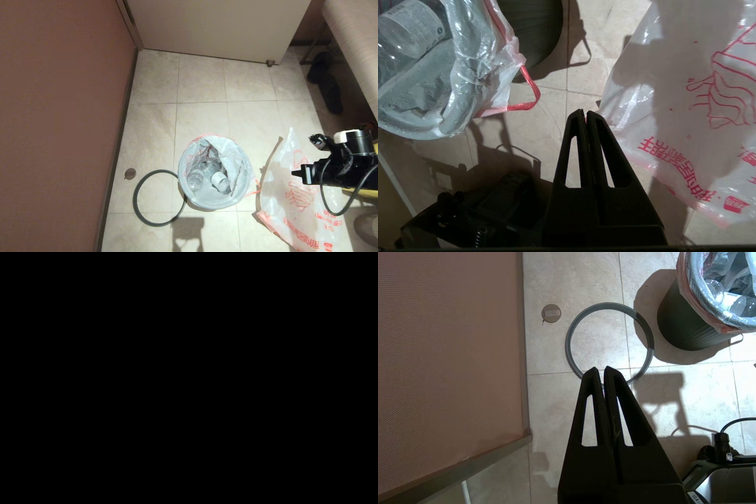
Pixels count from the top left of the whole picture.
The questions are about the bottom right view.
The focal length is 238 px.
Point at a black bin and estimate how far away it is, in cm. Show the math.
Location: (686, 331)
Endpoints: (661, 301), (712, 345)
Apparent size = √((712 − 661)² + (345 − 301)²) = 67 px
True size ≈ 18.3 cm
Depth = focal length × true size ÷ apparent size = 238 × 18.3 ÷ 67 = 65.0 cm
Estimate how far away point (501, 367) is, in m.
0.488
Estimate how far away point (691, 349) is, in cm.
68.1
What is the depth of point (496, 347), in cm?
46.4
